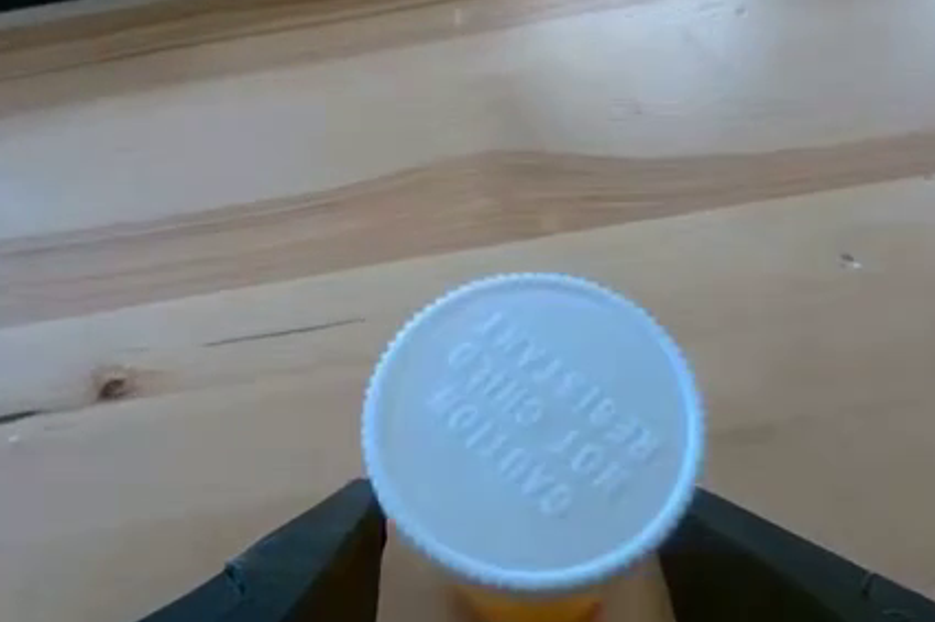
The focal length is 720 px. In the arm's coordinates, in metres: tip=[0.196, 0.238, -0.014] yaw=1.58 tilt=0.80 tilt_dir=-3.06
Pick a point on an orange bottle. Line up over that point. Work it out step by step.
Orange bottle: pixel (533, 440)
Where the gripper would land: (537, 517)
Offset right in the picture: about 0.000 m
Offset up in the picture: about -0.011 m, after correcting for the viewing angle (in raw pixels, the point is above the landing spot)
Picture right, in the arm's axes = (cos(yaw), sin(yaw)) = (cos(1.58), sin(1.58)) = (-0.009, 1.000)
Picture up, in the arm's axes = (-sin(yaw), cos(yaw)) = (-1.000, -0.009)
Move = offset right * picture right + offset up * picture up = 0.000 * (-0.009, 1.000) + (-0.011) * (-1.000, -0.009) = (0.011, 0.000) m
Goal = tip + move = (0.196, 0.238) + (0.011, 0.000) = (0.207, 0.238) m
Distance to move = sqrt(0.011^2 + 0.000^2) = 0.011 m
Already lined up (within 0.02 m)? 0.011 < 0.02, so yes
